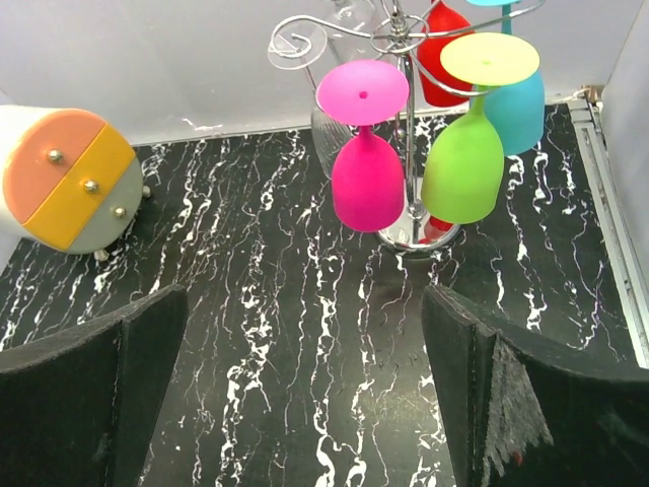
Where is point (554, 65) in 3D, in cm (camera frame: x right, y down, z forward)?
(39.5, -31.4, 68.1)

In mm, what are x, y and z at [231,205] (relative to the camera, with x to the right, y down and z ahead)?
(-178, -79, 759)

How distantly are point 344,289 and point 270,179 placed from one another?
0.930ft

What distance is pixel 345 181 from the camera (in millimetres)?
408

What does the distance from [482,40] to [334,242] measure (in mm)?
388

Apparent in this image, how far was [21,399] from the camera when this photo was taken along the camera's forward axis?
0.06 m

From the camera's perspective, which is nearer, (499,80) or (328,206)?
(499,80)

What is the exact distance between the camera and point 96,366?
87 mm

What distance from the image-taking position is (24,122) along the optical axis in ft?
1.96

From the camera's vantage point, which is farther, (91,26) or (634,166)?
(91,26)

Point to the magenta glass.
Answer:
[367, 185]

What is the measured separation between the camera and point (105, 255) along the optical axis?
0.76m

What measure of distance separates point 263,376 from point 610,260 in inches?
20.23

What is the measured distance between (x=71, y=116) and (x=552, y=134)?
793 mm

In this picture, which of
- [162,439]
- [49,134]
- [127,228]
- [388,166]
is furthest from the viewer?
[127,228]

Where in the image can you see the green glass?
[463,167]

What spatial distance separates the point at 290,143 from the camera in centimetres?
80.7

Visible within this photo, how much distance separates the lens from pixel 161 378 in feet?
0.41

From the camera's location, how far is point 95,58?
0.77m
